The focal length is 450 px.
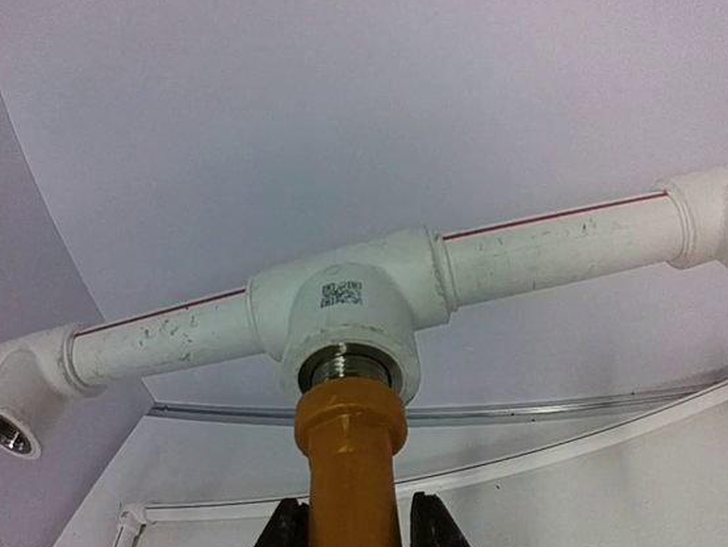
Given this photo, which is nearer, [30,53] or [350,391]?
[350,391]

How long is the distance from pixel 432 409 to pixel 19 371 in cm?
55.2

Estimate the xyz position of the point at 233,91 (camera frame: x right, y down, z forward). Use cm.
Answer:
(-14.5, -20.4, 46.5)

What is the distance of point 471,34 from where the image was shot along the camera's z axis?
0.38 metres

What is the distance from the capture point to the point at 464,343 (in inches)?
22.10

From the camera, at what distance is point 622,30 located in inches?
13.39

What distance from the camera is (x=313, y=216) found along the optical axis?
0.52 meters

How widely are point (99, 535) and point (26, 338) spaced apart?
55.9cm

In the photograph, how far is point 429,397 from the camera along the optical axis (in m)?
0.62

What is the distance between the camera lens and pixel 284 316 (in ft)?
0.45

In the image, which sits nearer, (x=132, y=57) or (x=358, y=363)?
(x=358, y=363)

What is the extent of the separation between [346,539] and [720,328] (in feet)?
1.98

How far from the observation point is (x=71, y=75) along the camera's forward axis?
494 millimetres

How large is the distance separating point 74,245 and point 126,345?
0.65 meters

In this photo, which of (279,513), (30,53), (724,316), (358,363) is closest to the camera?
(279,513)

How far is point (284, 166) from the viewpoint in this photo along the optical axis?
49.9cm

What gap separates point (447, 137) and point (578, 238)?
13.31 inches

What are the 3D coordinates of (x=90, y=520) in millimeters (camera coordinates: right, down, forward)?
(-427, 380, 542)

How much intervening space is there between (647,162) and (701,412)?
12.72 inches

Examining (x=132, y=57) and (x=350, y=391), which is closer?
(x=350, y=391)

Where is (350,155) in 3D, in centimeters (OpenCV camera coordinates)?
(-1.5, -12.6, 47.5)

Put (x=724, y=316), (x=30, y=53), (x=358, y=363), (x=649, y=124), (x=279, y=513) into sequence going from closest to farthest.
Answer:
1. (x=279, y=513)
2. (x=358, y=363)
3. (x=649, y=124)
4. (x=724, y=316)
5. (x=30, y=53)

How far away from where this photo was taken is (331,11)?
399mm
